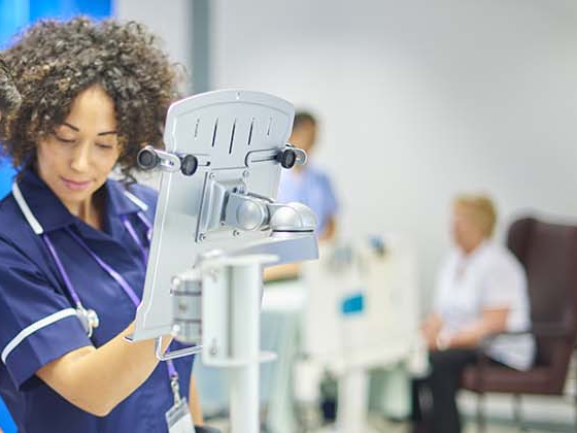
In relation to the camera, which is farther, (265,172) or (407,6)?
(407,6)

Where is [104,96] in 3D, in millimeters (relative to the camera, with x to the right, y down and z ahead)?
(-268, -175, 2059)

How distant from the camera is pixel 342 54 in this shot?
6.14m

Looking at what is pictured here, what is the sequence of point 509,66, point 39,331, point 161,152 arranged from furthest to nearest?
point 509,66
point 39,331
point 161,152

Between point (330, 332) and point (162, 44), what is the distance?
2.57 metres

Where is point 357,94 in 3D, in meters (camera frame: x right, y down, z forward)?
(0.30, -0.53, 6.15)

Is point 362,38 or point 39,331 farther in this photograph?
point 362,38

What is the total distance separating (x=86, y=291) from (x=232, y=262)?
628 mm

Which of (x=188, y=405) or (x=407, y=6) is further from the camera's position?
(x=407, y=6)

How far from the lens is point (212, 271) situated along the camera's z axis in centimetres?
152

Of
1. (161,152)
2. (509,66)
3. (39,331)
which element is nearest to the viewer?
(161,152)

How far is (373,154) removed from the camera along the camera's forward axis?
20.2 ft

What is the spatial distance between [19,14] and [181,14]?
316 centimetres

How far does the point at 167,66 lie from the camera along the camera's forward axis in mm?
2206

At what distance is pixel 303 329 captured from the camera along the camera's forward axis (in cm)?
489

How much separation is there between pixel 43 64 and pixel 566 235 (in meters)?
3.79

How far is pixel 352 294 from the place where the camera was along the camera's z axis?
4.92 meters

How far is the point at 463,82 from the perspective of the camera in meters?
6.04

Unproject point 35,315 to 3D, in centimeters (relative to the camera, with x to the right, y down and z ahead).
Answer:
(-36, 14, 199)

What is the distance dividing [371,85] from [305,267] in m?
1.56

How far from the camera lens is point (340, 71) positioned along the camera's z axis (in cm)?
615

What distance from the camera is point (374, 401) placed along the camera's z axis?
5736 mm

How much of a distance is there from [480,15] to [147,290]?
4.52 m
